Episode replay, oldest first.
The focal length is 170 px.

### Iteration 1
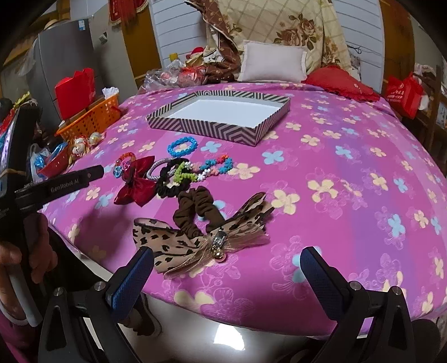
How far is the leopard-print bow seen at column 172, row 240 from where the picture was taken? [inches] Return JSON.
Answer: {"answer_in": 5.8}

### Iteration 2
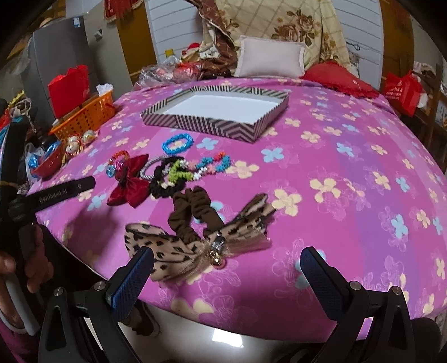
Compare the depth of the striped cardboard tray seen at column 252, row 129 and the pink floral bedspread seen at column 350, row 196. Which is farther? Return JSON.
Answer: {"answer": "striped cardboard tray"}
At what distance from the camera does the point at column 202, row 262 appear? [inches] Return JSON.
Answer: {"answer_in": 5.7}
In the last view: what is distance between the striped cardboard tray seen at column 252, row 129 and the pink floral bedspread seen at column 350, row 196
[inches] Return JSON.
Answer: {"answer_in": 7.1}

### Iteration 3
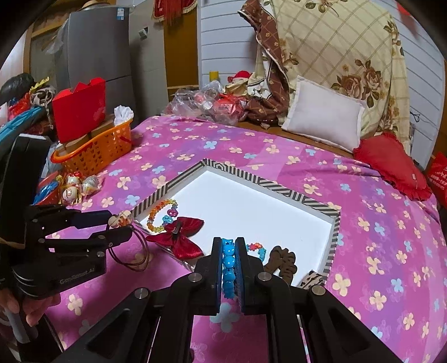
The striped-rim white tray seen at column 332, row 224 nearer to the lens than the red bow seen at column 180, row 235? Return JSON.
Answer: {"answer": false}

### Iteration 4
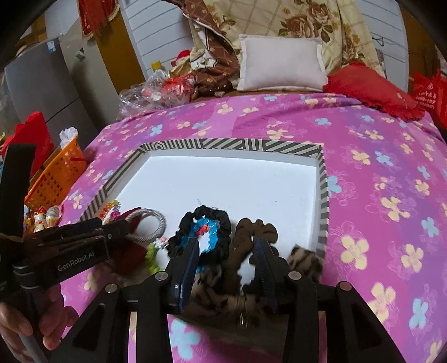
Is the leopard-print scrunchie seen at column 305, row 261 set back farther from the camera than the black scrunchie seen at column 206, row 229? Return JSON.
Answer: {"answer": false}
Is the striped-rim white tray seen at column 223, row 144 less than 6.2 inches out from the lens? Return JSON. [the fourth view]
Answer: {"answer": false}
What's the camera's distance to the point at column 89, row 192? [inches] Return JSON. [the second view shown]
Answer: {"answer_in": 10.3}

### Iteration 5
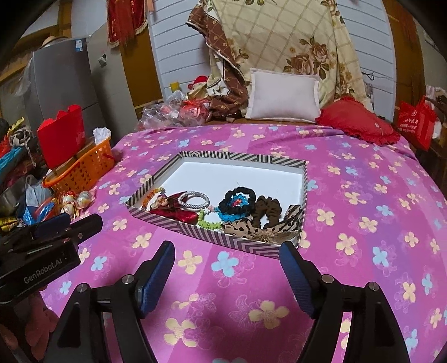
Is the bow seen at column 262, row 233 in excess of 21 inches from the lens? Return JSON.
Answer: {"answer": false}
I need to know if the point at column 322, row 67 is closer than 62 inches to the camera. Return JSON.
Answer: {"answer": true}
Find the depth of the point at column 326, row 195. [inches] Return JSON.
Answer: {"answer_in": 12.1}
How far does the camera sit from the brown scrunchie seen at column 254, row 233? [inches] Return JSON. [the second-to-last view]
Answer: {"answer_in": 6.2}
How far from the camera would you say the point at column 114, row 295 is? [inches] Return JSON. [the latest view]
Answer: {"answer_in": 2.2}
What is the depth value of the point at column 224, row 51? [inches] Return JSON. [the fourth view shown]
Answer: {"answer_in": 26.9}
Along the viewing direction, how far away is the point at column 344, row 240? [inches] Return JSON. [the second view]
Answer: {"answer_in": 5.8}
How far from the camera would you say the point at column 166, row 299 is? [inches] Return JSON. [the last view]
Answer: {"answer_in": 7.4}
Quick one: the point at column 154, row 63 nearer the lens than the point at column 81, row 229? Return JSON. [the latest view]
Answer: {"answer": false}
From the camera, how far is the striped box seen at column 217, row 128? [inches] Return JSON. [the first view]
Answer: {"answer_in": 12.7}
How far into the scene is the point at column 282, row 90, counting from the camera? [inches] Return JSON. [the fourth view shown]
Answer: {"answer_in": 25.2}
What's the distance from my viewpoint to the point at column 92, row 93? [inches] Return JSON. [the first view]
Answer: {"answer_in": 20.6}
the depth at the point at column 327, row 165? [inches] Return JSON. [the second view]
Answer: {"answer_in": 9.2}
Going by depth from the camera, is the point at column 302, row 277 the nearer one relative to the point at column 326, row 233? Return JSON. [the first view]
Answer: {"answer": true}
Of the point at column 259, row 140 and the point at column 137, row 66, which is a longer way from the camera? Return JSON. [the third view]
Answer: {"answer": "point at column 137, row 66"}
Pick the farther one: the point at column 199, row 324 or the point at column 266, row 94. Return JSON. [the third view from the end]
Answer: {"answer": "point at column 266, row 94"}
